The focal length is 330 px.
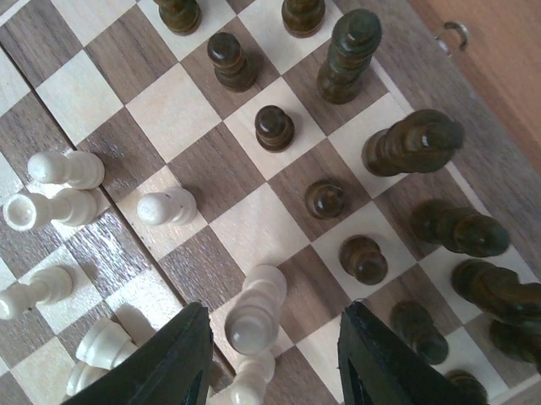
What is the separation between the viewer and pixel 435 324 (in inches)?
5.12

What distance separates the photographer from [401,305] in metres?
0.129

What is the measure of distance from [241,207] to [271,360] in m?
0.063

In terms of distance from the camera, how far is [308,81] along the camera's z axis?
131mm

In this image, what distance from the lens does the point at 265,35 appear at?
0.132 m

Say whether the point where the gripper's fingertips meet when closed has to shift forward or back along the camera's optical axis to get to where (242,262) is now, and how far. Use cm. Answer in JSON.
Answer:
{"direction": "forward", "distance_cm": 4.1}

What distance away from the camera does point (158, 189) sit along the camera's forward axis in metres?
0.139

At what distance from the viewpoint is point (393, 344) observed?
65 millimetres

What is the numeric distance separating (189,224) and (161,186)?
0.020 meters

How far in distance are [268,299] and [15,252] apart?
125mm

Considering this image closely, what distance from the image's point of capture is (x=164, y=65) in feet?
0.446

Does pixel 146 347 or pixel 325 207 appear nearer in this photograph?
pixel 146 347

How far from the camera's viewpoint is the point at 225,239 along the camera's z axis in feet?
0.448

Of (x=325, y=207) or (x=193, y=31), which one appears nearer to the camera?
(x=325, y=207)

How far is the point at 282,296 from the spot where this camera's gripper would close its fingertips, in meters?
0.034

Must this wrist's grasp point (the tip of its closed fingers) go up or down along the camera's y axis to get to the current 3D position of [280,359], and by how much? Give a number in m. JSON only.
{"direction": "down", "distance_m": 0.031}

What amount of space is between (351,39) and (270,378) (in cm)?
12.2

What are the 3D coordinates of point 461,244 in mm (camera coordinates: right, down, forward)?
(56, 12, 96)

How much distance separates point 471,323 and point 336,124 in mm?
95

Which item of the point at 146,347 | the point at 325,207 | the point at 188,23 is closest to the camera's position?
the point at 146,347

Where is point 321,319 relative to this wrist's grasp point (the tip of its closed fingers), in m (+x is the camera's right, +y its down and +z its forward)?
(0.020, 0.014, 0.039)

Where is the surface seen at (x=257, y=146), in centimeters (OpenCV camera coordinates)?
(-0.5, -2.2, 13.4)

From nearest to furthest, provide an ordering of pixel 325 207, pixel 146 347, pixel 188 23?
pixel 146 347 < pixel 325 207 < pixel 188 23

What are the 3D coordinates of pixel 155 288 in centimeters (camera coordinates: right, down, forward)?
(-4.9, 3.7, 14.1)

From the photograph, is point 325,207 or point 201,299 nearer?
point 325,207

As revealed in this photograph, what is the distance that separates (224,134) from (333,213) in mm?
57

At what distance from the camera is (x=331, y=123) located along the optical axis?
13.1 centimetres
